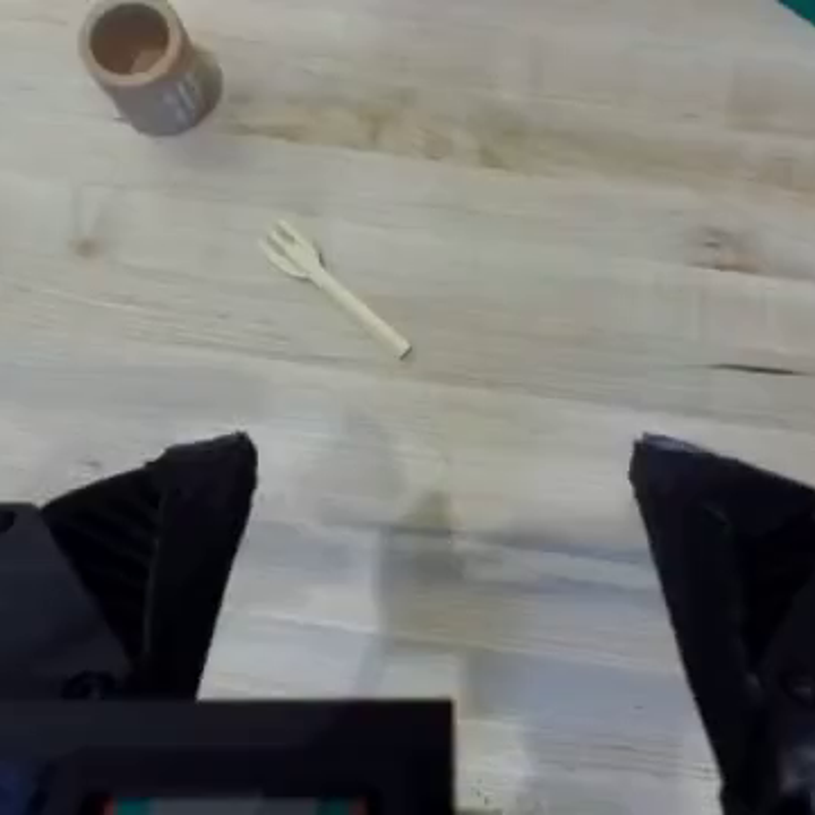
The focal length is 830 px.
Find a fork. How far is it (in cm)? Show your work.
Pixel: (336, 281)
Edge pixels: (268, 229), (398, 358)
Apparent size = √((398 − 268)² + (358 − 229)²) = 183 px
Physical size ≈ 11.1 cm
Depth = focal length × physical size / apparent size = 830 × 11.1 / 183 = 50.3 cm
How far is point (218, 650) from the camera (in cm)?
46.3
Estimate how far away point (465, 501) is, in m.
0.48
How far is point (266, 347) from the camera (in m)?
0.49
